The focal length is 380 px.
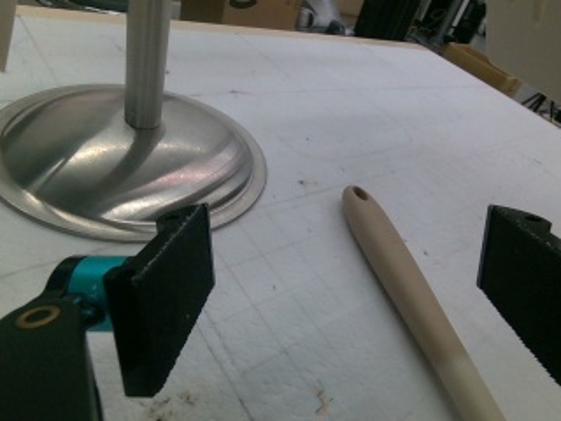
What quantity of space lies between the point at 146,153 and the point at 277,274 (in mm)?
105

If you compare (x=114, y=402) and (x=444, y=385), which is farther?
(x=444, y=385)

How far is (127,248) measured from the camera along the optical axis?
0.179 m

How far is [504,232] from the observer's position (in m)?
0.088

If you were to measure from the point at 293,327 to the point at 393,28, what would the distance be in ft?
7.178

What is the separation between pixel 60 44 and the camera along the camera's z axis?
311 millimetres

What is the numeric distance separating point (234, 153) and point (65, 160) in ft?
0.307

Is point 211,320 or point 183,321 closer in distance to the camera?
point 183,321

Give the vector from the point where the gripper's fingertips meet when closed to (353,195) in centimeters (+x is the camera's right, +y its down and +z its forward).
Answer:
(2.7, -1.7, 12.3)

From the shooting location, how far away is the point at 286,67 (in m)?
0.418

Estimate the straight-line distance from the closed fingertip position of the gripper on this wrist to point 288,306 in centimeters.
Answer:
7.7

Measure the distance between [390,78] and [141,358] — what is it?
1.666 feet

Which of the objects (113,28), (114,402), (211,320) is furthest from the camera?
(113,28)

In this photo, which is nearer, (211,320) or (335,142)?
(211,320)

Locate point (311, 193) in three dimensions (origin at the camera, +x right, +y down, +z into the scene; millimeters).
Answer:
(21, -11, 252)

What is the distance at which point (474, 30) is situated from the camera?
9.990 ft

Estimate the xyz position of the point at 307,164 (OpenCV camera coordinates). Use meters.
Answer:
(0.020, -0.034, 0.278)

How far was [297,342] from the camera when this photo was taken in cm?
16.4

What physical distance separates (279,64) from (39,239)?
32.1 cm

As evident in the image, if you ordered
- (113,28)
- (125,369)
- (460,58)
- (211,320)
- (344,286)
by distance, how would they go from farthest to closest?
(460,58), (113,28), (344,286), (211,320), (125,369)

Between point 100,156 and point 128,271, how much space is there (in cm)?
16.4

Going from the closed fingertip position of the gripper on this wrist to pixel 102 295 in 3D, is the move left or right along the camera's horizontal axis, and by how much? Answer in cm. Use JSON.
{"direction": "left", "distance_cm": 5.2}

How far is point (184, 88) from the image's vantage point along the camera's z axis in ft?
1.030

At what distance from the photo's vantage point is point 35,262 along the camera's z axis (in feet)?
0.533

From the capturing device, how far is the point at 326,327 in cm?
17.5

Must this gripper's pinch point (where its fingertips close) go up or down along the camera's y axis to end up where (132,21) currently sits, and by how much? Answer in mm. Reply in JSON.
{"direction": "up", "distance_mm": 101}

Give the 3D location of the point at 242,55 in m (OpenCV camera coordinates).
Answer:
(-0.039, -0.165, 0.408)
